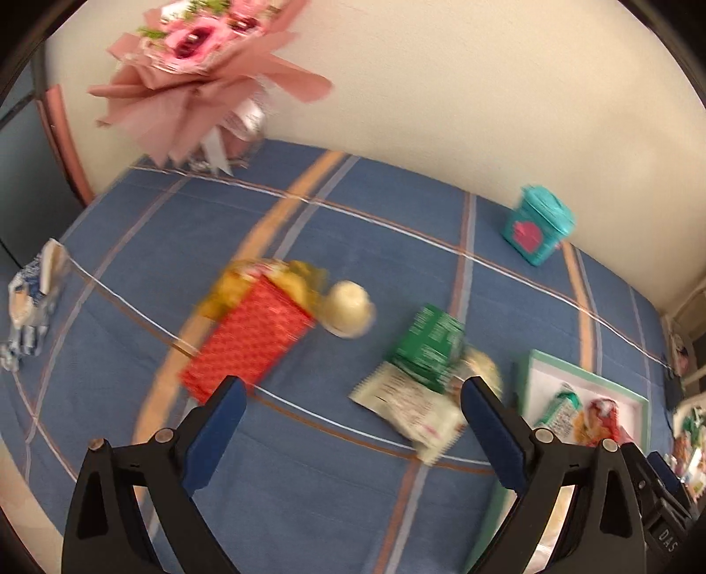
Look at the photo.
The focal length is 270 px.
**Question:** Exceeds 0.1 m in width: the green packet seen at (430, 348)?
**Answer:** no

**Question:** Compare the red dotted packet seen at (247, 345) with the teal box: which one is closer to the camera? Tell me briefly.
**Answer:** The red dotted packet is nearer.

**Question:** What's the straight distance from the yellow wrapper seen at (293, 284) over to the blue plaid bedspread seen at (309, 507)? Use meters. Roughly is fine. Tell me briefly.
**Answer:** Around 0.18 m, point to point.

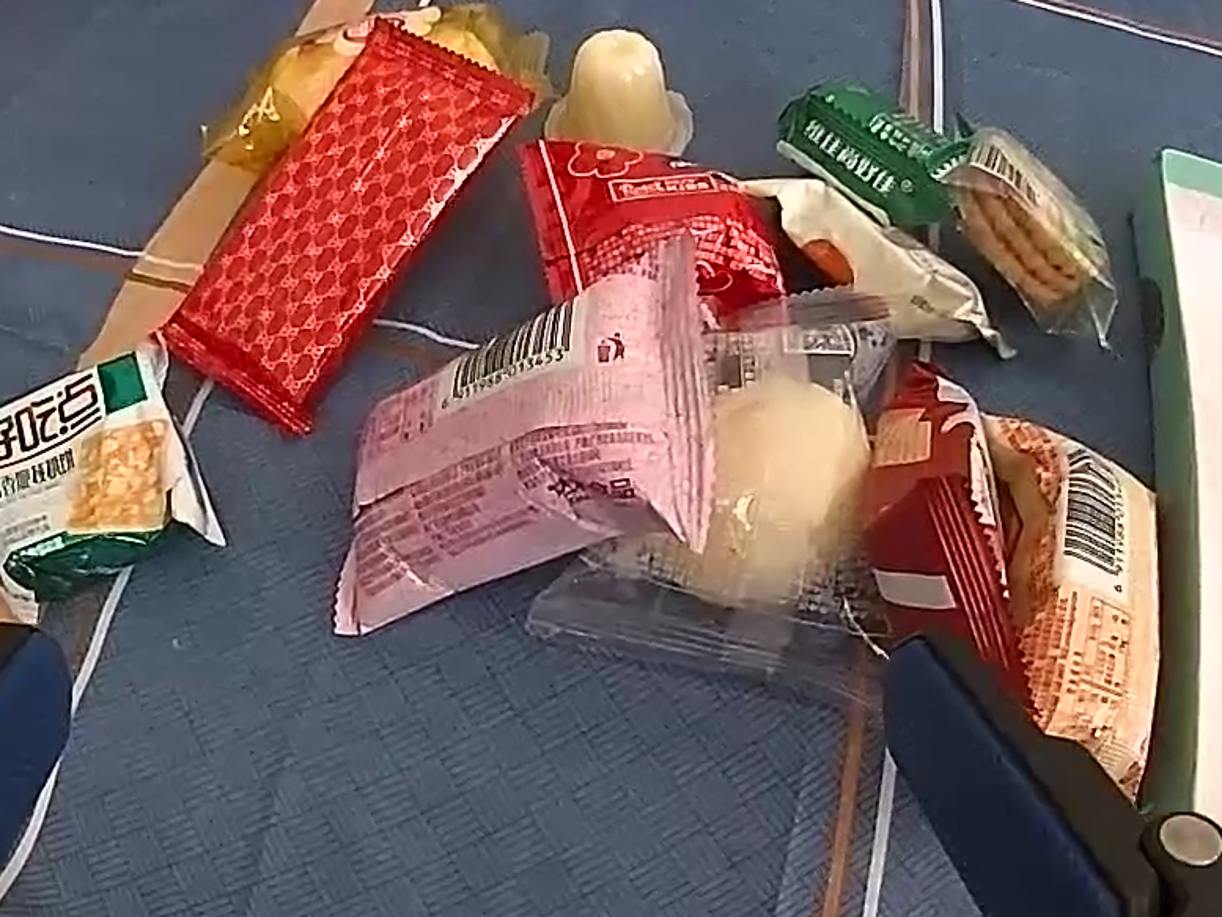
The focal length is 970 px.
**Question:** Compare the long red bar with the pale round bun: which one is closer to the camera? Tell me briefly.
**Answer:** The pale round bun is nearer.

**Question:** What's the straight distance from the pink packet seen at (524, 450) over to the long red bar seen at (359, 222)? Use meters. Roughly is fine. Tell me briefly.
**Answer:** Around 0.11 m, point to point.

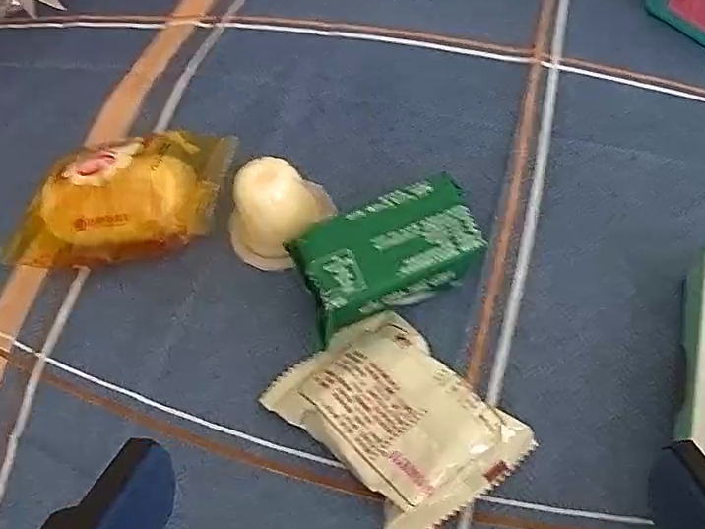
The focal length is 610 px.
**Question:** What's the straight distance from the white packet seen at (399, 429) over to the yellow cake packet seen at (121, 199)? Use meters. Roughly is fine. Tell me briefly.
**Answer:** Around 0.15 m, point to point.

